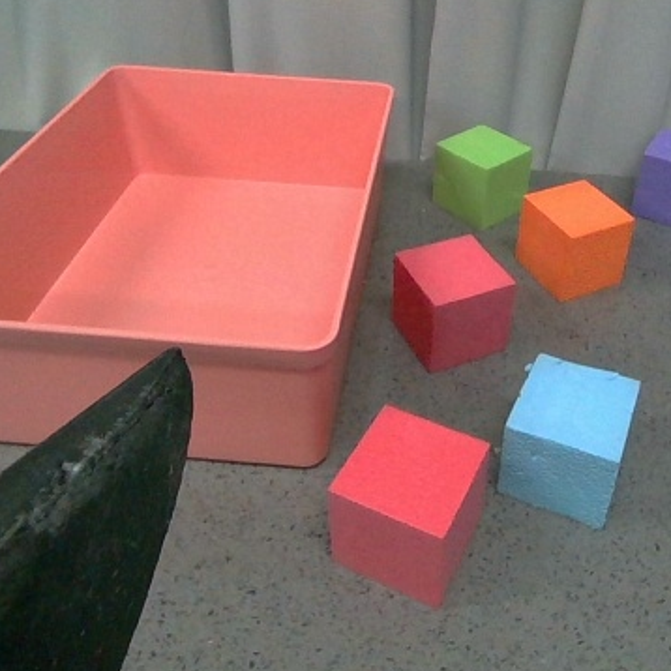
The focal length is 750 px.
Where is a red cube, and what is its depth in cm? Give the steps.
Location: (407, 492)
Endpoints: (372, 578), (439, 425)
Apparent span = √((439 - 372)² + (578 - 425)²) = 167 px
Physical span ≈ 8.0 cm
Distance from the camera = focal length × physical span / apparent span = 750 × 8.0 / 167 = 35.9 cm
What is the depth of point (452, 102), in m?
0.693
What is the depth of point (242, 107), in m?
0.637
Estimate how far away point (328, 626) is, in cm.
34.8
